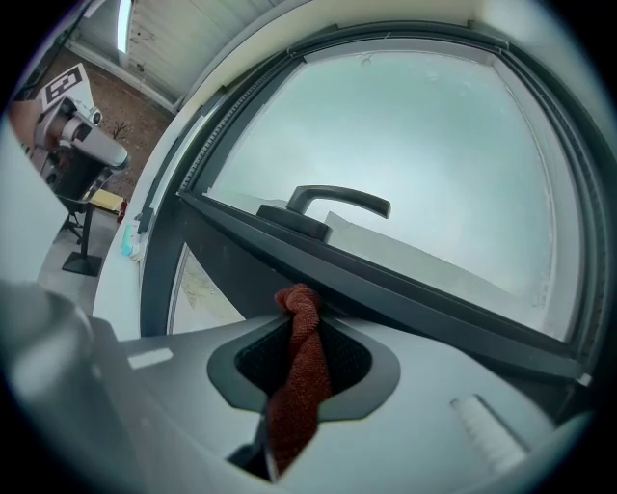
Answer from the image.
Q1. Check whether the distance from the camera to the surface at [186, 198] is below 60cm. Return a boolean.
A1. True

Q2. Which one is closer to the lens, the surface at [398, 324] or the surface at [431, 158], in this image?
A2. The surface at [398, 324].

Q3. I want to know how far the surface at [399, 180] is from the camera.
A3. Approx. 16.6cm.

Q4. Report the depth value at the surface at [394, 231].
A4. Approx. 15.8cm.

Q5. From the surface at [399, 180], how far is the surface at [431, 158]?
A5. Approx. 6.3cm.

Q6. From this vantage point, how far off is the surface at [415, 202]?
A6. Approx. 15.3cm.

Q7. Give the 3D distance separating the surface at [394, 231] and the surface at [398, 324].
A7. Approx. 11.8cm.

